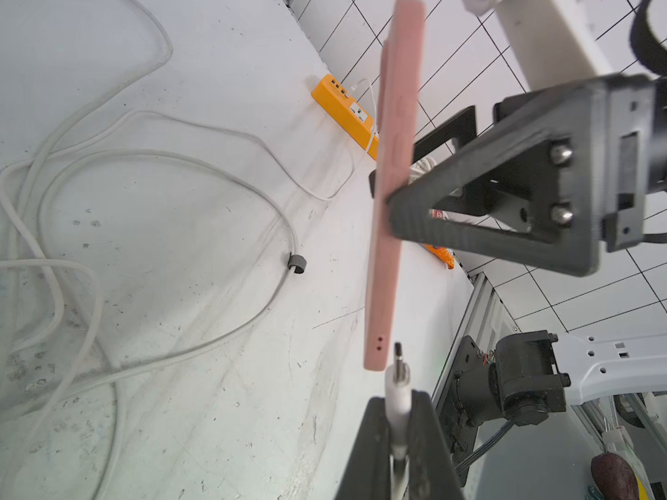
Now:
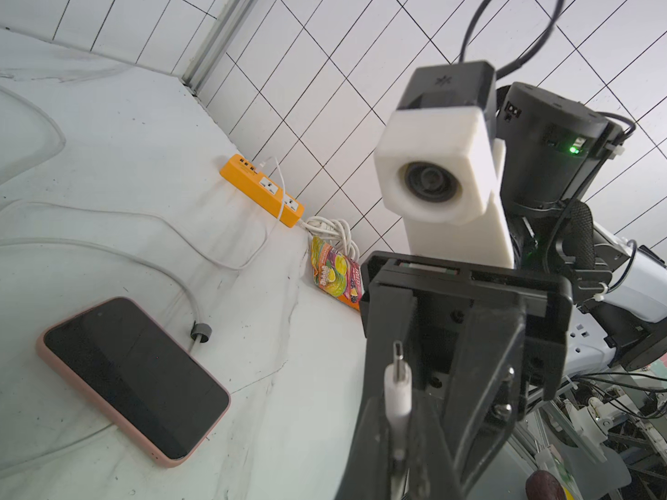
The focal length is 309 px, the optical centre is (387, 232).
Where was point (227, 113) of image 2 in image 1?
[319, 27]
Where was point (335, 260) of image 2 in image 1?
hidden
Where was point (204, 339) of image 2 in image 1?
[299, 270]
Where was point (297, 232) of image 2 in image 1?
hidden
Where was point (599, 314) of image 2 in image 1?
out of view
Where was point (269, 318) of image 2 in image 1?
[355, 254]
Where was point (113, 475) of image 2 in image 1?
[222, 386]
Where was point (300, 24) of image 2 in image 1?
out of view
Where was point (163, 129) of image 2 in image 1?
[259, 41]
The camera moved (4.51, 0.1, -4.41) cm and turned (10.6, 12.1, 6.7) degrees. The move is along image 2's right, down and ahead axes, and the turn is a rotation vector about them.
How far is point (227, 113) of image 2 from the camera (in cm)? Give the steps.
Same point in image 1: (319, 27)
Lens distortion: small, but non-square pixels can throw off triangulation
Depth ≈ 72.2 cm
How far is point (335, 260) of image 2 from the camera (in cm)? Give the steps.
Same point in image 1: hidden, so can't triangulate
Depth ≈ 60.5 cm
